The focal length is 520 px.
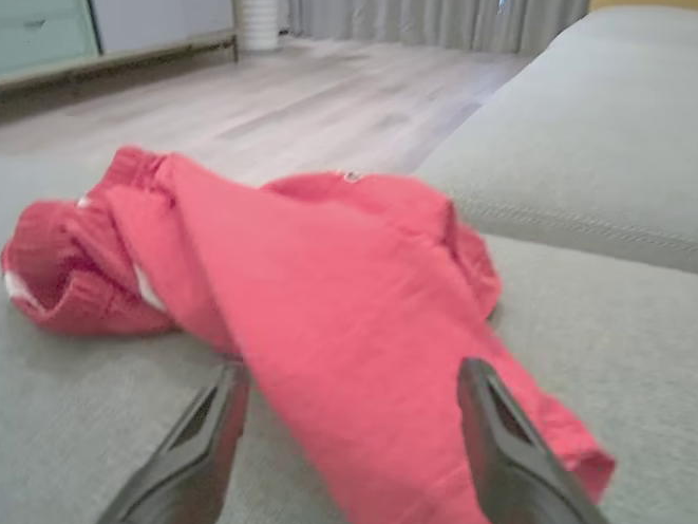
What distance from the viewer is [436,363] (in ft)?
0.46

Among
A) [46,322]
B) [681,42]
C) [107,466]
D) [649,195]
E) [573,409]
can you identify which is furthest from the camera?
[681,42]

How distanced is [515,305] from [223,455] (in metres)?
0.20

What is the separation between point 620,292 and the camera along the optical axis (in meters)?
0.28

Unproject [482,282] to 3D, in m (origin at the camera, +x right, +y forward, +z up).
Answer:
(0.062, 0.243, -0.010)

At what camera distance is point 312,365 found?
0.467ft

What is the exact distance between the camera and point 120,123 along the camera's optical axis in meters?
1.96

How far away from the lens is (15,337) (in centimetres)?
23.0

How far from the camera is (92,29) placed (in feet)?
7.11

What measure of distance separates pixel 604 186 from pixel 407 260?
398 mm

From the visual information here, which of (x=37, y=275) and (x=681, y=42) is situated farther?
(x=681, y=42)

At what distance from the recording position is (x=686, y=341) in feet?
0.77

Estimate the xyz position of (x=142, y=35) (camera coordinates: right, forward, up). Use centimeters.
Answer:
(-88.9, 236.3, 96.5)

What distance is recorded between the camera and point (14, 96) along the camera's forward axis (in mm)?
2292

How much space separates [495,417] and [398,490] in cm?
4.6

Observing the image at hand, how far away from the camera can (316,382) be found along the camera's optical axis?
13.9 cm

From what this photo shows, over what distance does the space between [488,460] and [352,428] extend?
0.182 feet

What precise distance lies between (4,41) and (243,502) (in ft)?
7.37

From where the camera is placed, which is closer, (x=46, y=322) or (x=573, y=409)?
(x=573, y=409)

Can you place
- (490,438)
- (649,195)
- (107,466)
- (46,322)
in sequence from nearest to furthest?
(490,438), (107,466), (46,322), (649,195)

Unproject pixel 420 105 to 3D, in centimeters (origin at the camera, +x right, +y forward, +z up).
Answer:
(29.2, 222.3, 62.9)

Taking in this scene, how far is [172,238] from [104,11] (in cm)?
235.9

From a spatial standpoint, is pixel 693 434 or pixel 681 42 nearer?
pixel 693 434
